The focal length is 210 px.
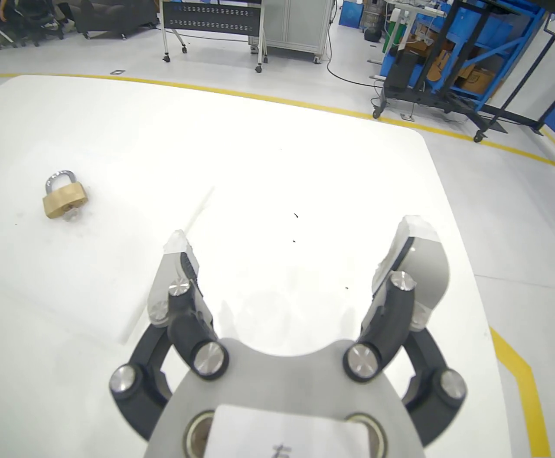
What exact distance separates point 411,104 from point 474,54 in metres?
0.823

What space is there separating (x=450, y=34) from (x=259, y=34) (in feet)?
6.456

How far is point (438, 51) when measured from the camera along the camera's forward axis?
67.10 inches

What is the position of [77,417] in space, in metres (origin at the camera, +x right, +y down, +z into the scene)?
(-0.180, 0.177, 0.158)

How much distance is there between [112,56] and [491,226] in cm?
451.0

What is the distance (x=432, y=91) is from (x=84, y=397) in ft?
10.194

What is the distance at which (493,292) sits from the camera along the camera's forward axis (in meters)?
0.933

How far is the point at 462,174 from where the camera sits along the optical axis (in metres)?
1.491

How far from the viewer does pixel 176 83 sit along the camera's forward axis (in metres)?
2.120

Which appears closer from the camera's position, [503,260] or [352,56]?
[503,260]

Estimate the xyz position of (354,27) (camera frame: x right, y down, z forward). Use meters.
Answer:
(1.745, -4.380, 4.387)

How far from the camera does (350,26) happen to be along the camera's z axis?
14.402 ft

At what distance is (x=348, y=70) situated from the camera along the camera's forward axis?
102.85 inches

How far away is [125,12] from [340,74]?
11.555 feet

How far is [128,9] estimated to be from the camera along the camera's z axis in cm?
290.5

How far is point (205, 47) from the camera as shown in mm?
2867

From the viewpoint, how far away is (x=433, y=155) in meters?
1.609

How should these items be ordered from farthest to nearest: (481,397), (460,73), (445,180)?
(460,73), (445,180), (481,397)

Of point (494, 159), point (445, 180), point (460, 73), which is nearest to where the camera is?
point (445, 180)

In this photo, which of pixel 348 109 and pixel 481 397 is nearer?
pixel 481 397

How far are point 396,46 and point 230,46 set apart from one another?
2.278 metres

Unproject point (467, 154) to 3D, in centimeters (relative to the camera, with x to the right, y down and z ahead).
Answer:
(162.3, -57.1, 166.8)

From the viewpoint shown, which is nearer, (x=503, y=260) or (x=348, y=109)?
(x=503, y=260)
